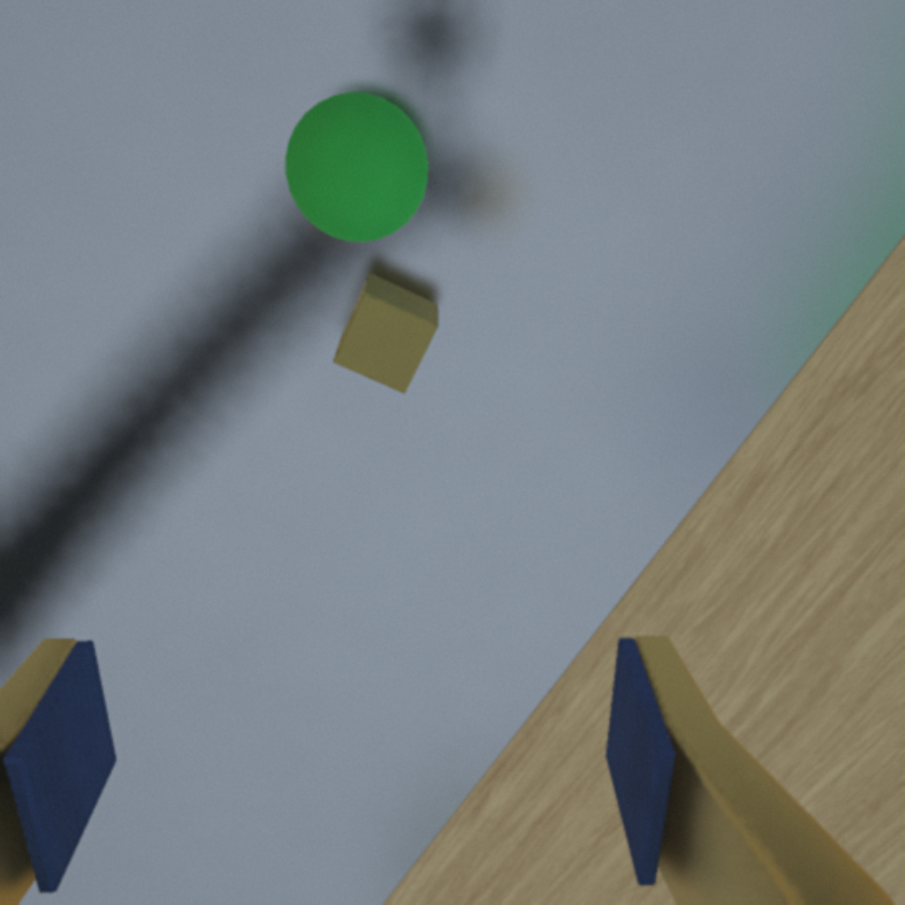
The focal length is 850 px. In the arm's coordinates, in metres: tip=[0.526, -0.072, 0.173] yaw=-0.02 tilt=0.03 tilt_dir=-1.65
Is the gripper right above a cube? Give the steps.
Cube: at (387, 333)
Spot straight below the gripper: (402, 329)
Gap right in the image ≈ -0.005 m
Gap up in the image ≈ -0.002 m
Image right, in the arm's axes = (cos(yaw), sin(yaw)) = (cos(-0.02), sin(-0.02)) = (1.000, -0.020)
Image up, in the arm's axes = (-sin(yaw), cos(yaw)) = (0.020, 1.000)
Move = gap right * image right + gap up * image up = -0.005 * (1.000, -0.020) + (-0.002) * (0.020, 1.000) = (-0.005, -0.002) m
Goal = tip + move = (0.526, -0.072) + (-0.005, -0.002) = (0.521, -0.074) m
Distance to move = sqrt((-0.005)^2 + (-0.002)^2) = 0.005 m
Lined up (within 0.02 m)? 0.005 < 0.02, so yes
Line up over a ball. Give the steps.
Ball: at (356, 167)
Spot straight below the gripper: (402, 329)
Gap right in the image ≈ -0.011 m
Gap up in the image ≈ 0.052 m
Image right, in the arm's axes = (cos(yaw), sin(yaw)) = (cos(-0.02), sin(-0.02)) = (1.000, -0.020)
Image up, in the arm's axes = (-sin(yaw), cos(yaw)) = (0.020, 1.000)
Move = gap right * image right + gap up * image up = -0.011 * (1.000, -0.020) + 0.052 * (0.020, 1.000) = (-0.010, 0.052) m
Goal = tip + move = (0.526, -0.072) + (-0.010, 0.052) = (0.516, -0.020) m
Distance to move = sqrt((-0.010)^2 + 0.052^2) = 0.053 m
Lined up before the move (within 0.02 m)? 0.053 >= 0.02, so no
